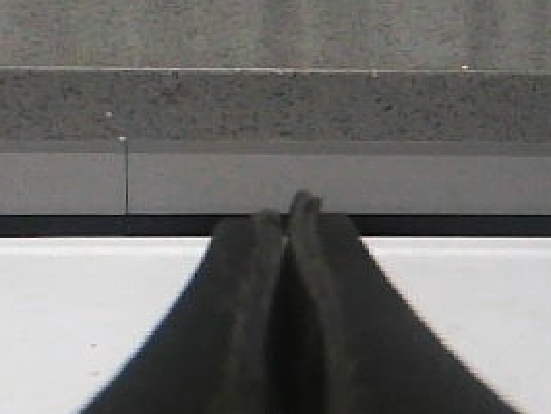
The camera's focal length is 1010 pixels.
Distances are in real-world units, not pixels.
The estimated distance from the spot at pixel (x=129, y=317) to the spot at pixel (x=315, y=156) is 129 millimeters.
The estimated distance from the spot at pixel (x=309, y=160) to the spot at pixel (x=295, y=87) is 48 millimeters.
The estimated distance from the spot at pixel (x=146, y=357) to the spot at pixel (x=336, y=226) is 36 millimeters.
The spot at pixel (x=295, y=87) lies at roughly 510 millimeters from the camera.
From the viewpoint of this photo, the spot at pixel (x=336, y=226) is 120 millimeters away.
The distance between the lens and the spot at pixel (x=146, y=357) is 90 millimeters.
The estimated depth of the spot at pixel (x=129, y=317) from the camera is 484 millimeters.
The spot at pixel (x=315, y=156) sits 539 millimeters from the camera.
